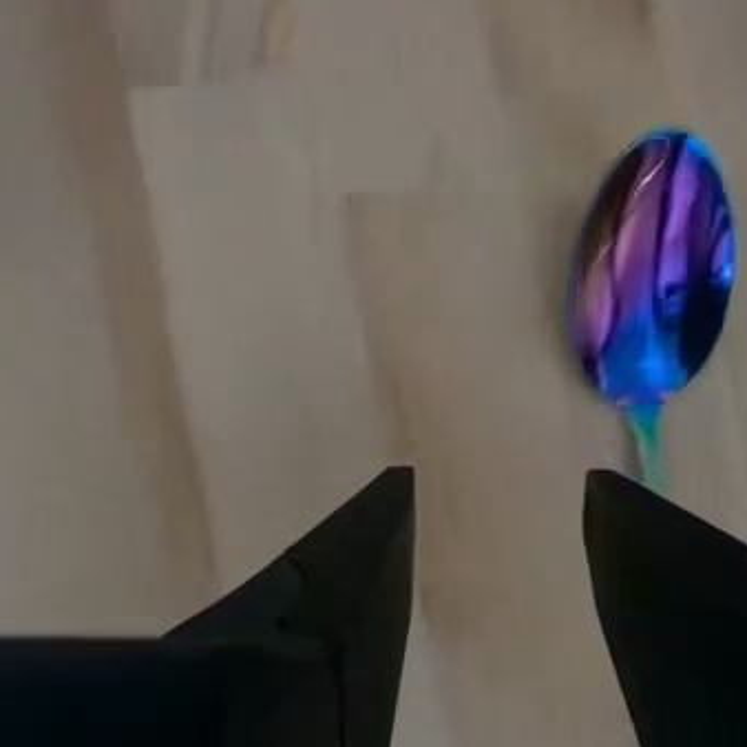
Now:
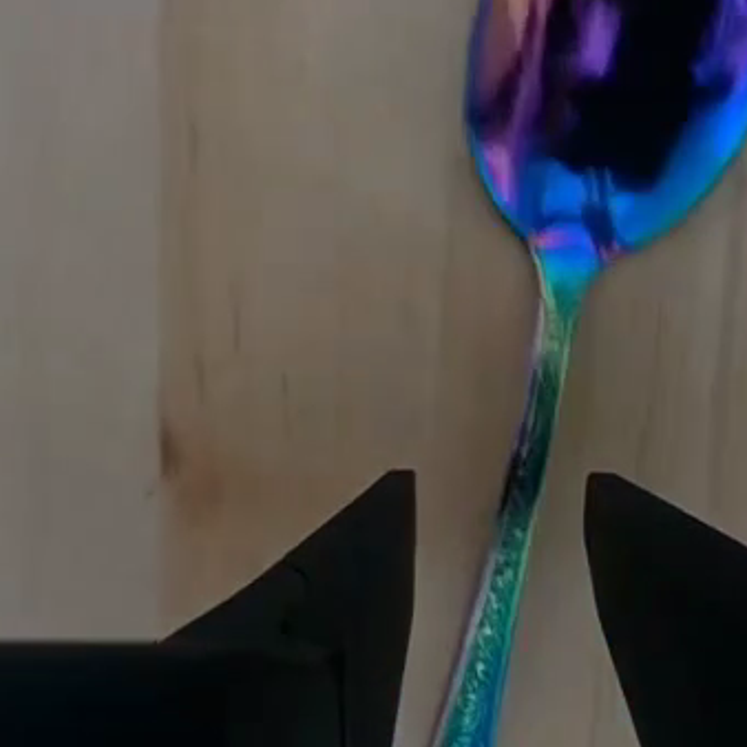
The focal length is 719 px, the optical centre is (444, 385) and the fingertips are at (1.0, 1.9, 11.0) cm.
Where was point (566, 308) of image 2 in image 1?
[649, 430]
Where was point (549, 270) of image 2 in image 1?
[632, 414]
